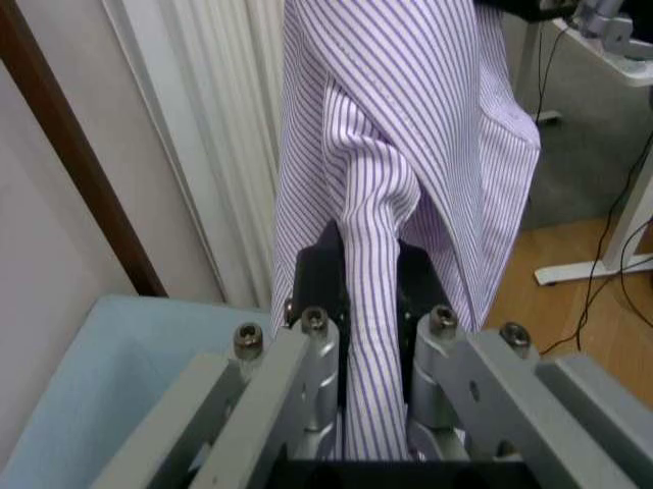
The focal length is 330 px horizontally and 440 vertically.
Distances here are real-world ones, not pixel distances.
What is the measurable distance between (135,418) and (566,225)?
5.612 ft

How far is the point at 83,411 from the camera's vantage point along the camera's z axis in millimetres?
516

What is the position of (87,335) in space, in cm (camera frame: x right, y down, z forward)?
(-42.6, 12.1, 59.2)

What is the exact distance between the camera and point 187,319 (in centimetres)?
64.4

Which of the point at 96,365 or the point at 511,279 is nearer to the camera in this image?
the point at 96,365

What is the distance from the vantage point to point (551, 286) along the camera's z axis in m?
1.318

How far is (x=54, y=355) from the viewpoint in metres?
0.562

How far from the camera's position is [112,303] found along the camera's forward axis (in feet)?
2.108

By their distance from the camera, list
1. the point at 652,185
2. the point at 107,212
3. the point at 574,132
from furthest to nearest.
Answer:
1. the point at 574,132
2. the point at 652,185
3. the point at 107,212

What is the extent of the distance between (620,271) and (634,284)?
0.171ft

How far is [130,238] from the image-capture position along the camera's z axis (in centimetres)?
67.9

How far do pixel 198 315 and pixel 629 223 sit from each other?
1.458 meters

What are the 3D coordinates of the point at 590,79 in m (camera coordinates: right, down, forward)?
(1.676, -0.785, 2.058)

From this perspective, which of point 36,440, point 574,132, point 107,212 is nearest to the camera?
point 36,440

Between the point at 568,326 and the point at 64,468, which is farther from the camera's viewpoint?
the point at 568,326

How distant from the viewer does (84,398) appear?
526mm

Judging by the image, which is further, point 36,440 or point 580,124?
point 580,124

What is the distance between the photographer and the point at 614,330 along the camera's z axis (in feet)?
3.865

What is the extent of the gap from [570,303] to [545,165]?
2.249 feet

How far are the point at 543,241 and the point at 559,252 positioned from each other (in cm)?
6.8

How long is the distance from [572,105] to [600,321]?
121.7 cm

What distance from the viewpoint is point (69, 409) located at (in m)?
0.506

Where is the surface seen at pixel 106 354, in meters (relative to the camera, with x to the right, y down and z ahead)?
(-0.385, 0.143, 0.583)
